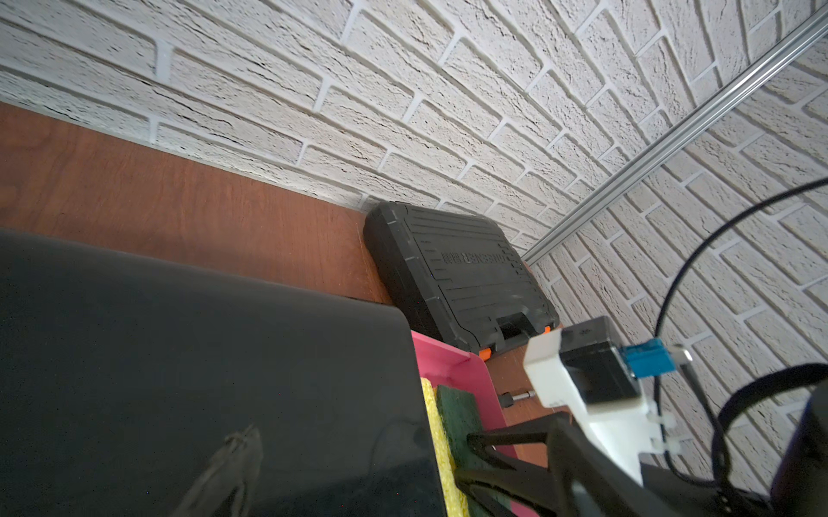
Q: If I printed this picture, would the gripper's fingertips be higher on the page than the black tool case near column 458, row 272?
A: No.
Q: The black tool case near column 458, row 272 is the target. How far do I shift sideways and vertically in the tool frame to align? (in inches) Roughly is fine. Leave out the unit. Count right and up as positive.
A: (+3, -5)
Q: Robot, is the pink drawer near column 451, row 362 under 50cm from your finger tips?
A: Yes.
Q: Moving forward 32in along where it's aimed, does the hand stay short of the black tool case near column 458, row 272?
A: No.
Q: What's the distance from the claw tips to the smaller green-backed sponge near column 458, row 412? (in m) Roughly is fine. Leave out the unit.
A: 0.19
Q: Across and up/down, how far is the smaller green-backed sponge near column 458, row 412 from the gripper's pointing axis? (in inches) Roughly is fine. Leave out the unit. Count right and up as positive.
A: (+2, -5)
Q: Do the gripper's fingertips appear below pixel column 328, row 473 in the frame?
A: No.
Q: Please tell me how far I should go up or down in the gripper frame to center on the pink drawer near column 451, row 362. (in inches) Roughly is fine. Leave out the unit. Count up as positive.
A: -5
